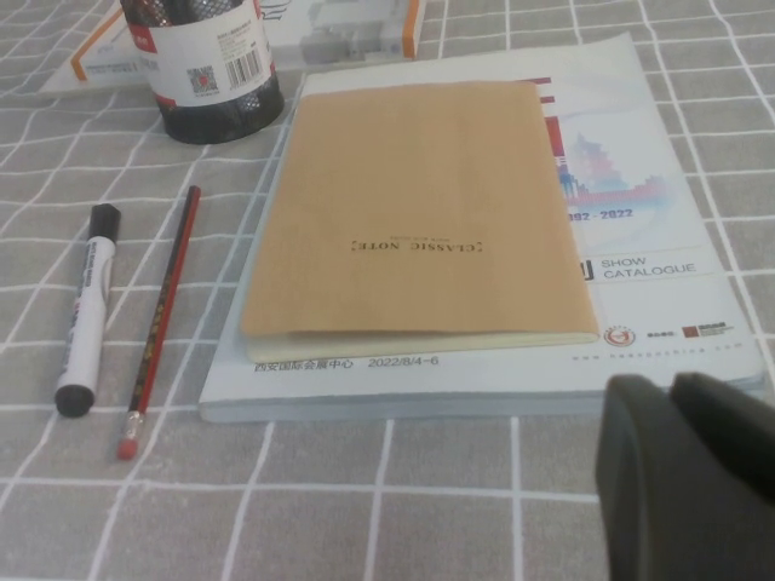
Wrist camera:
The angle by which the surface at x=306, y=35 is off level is 2°.
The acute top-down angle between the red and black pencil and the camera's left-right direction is 87°.
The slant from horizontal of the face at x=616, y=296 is 0°.
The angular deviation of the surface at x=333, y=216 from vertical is 87°.
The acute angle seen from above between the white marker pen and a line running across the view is 79°.
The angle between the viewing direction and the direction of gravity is 49°.
